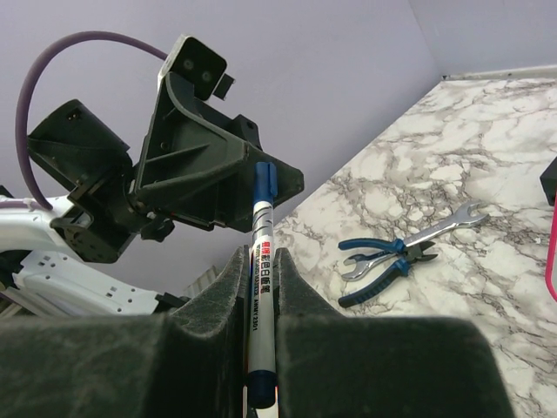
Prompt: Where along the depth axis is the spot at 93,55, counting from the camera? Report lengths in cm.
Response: 61.6 centimetres

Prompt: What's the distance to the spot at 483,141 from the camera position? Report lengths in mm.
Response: 565 millimetres

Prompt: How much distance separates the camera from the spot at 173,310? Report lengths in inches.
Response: 19.4 inches

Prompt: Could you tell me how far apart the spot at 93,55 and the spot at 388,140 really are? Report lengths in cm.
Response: 61.3 centimetres

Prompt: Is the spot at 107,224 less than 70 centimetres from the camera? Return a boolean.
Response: True

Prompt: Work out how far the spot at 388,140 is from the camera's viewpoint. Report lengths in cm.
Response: 75.9 centimetres

